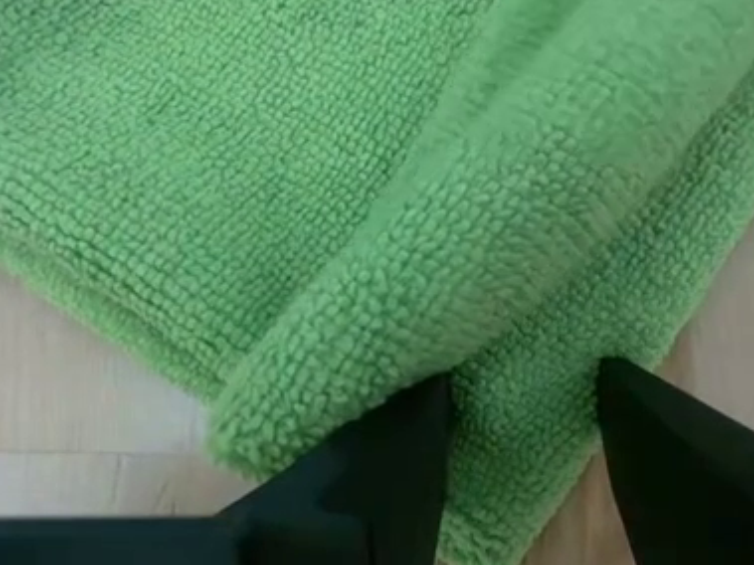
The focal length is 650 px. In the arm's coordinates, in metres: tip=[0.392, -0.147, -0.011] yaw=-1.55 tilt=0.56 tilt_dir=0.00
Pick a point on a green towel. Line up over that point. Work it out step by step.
Green towel: pixel (512, 343)
Spot straight below the gripper: (518, 389)
Offset right in the image: about -0.001 m
Offset up in the image: about 0.007 m
Image right, in the arm's axes = (cos(yaw), sin(yaw)) = (cos(-1.55), sin(-1.55)) = (0.021, -1.000)
Image up, in the arm's axes = (-sin(yaw), cos(yaw)) = (1.000, 0.021)
Move = offset right * image right + offset up * image up = -0.001 * (0.021, -1.000) + 0.007 * (1.000, 0.021) = (0.007, 0.001) m
Goal = tip + move = (0.392, -0.147) + (0.007, 0.001) = (0.399, -0.146) m
Distance to move = sqrt(0.007^2 + 0.001^2) = 0.007 m
Lined up before the move (within 0.02 m)? 0.007 < 0.02, so yes
